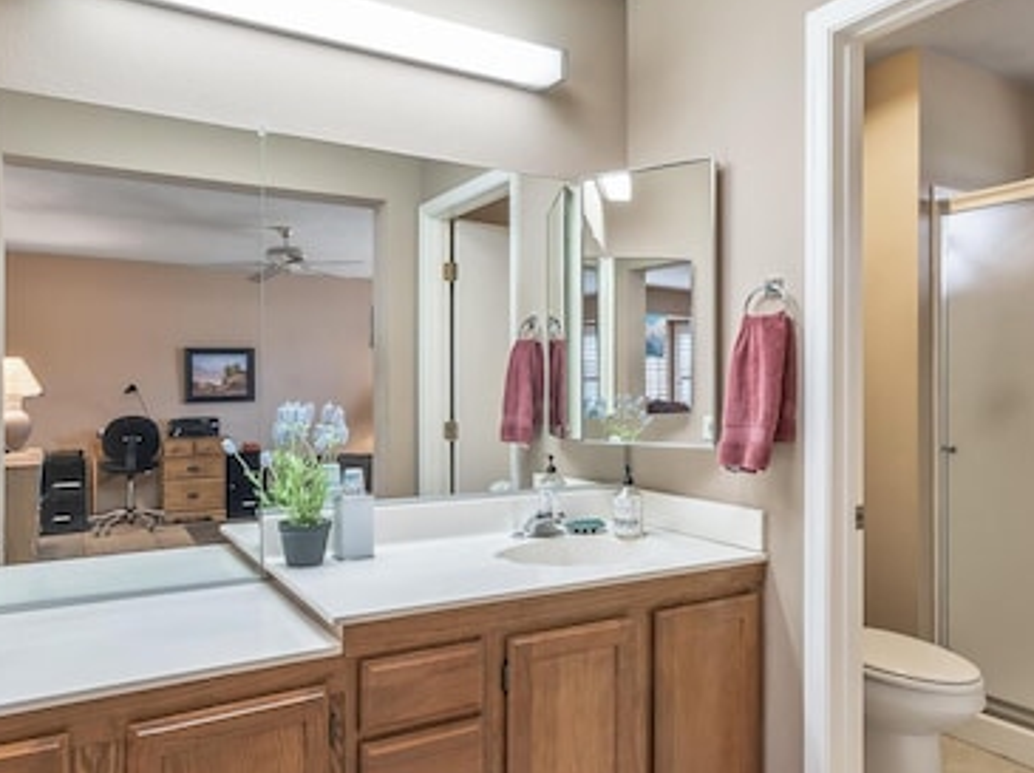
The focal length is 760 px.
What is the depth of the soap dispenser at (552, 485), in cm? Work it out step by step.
Edge pixels: (553, 453), (550, 524)
Actual span ≈ 20.9 cm
Apparent span = √((553 - 550)² + (524 - 453)²) = 71 px
Depth = focal length × actual span / apparent span = 760 × 20.9 / 71 = 223.7 cm
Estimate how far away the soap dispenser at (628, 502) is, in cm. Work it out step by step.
Edge pixels: (624, 466), (628, 539)
Actual span ≈ 21.3 cm
Apparent span = √((628 - 624)² + (539 - 466)²) = 73 px
Depth = focal length × actual span / apparent span = 760 × 21.3 / 73 = 221.8 cm
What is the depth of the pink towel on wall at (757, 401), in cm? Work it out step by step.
Edge pixels: (767, 312), (752, 473)
Actual span ≈ 40.7 cm
Apparent span = √((767 - 752)² + (473 - 312)²) = 162 px
Depth = focal length × actual span / apparent span = 760 × 40.7 / 162 = 190.9 cm
